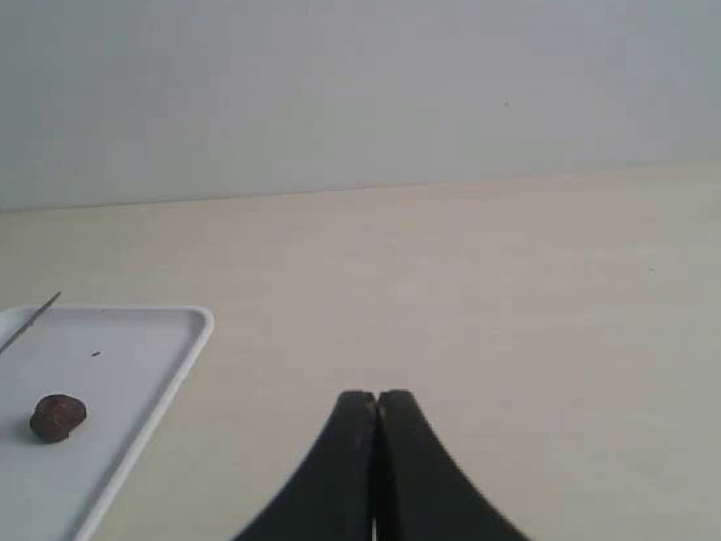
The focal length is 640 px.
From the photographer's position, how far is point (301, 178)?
699 millimetres

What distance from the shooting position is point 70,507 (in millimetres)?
359

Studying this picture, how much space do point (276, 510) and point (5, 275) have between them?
1.980ft

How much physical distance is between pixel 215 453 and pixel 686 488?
260 mm

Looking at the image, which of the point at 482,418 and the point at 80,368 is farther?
the point at 80,368

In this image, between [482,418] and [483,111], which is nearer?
[482,418]

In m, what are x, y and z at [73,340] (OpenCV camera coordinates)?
(-0.217, 0.053, 0.496)

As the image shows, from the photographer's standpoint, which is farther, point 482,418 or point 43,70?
point 43,70

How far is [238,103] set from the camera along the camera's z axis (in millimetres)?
657

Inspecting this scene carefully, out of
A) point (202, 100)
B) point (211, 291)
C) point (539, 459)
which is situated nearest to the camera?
point (539, 459)

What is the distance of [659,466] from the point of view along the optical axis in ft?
1.147

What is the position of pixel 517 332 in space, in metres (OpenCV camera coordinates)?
(0.113, 0.045, 0.461)

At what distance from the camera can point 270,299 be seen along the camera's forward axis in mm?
525

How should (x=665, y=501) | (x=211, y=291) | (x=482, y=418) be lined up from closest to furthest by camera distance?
(x=665, y=501) → (x=482, y=418) → (x=211, y=291)

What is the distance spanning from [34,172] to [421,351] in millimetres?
504

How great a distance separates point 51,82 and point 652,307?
23.60 inches

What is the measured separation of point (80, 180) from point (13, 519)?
17.50 inches

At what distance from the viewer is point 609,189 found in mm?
660

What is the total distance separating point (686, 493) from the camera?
1.094ft

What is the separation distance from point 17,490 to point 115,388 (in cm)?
8.8

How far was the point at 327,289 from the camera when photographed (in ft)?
1.745

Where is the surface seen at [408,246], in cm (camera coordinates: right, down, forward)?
(4.4, -2.2, 58.5)

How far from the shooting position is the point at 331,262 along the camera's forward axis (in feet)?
1.871
